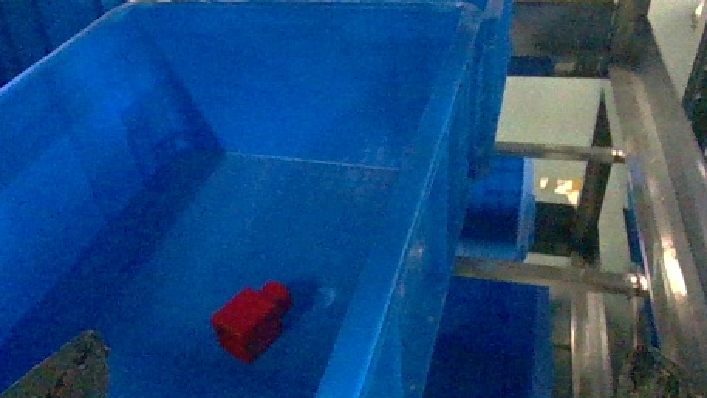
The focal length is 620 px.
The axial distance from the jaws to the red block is 0.255 metres.
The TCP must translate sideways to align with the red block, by 0.054 metres to the left.
